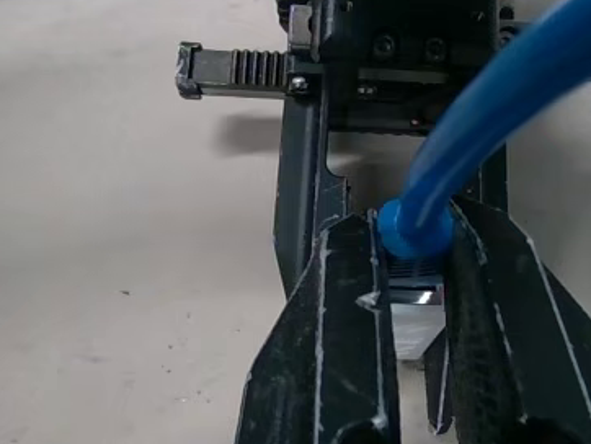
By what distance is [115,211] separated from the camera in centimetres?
15.3

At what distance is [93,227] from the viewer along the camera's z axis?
0.151 meters

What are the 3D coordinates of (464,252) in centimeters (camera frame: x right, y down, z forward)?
(2.0, 0.4, 7.7)

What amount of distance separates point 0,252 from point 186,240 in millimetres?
41

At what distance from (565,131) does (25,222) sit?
0.131m

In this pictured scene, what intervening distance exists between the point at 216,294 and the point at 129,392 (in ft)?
0.083

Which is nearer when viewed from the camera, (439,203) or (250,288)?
(439,203)

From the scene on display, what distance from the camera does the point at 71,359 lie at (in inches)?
5.40

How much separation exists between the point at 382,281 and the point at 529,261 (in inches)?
0.67

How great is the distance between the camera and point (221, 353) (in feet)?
0.445

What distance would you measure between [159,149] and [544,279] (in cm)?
11.1

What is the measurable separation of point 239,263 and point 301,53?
49mm

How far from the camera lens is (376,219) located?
85 millimetres

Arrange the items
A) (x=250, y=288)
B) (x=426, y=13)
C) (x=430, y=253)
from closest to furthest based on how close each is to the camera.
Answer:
1. (x=430, y=253)
2. (x=426, y=13)
3. (x=250, y=288)

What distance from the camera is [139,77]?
0.172 metres

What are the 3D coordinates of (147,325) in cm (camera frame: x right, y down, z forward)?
(-3.0, 2.1, 13.9)

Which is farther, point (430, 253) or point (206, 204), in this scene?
point (206, 204)

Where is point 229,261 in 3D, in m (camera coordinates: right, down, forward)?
(-0.014, 0.009, 0.145)

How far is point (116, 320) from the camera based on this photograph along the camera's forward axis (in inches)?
5.53

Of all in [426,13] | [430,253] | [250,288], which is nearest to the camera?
[430,253]

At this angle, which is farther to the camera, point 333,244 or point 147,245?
point 147,245

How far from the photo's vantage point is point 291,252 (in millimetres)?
128

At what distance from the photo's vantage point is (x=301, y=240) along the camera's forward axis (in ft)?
0.412
